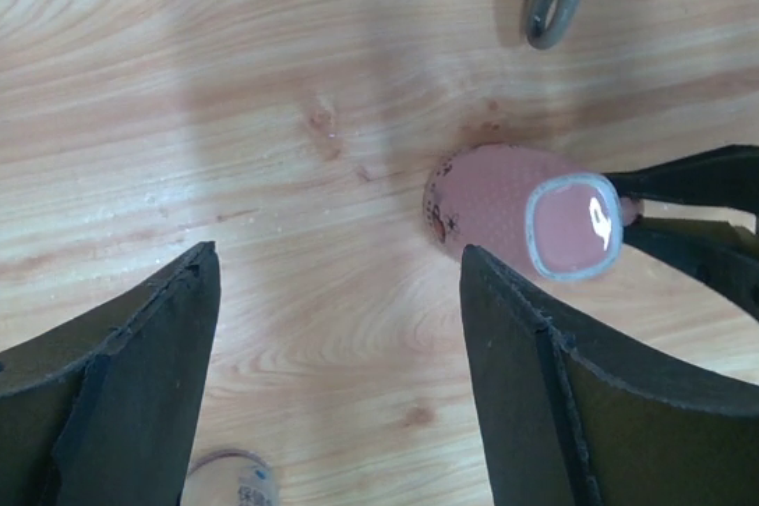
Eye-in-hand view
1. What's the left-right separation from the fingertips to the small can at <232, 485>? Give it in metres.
About 0.053 metres left.
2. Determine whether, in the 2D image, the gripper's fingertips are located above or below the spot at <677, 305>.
In the 2D image, the gripper's fingertips are above the spot at <677, 305>.
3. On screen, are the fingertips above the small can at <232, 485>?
Yes.
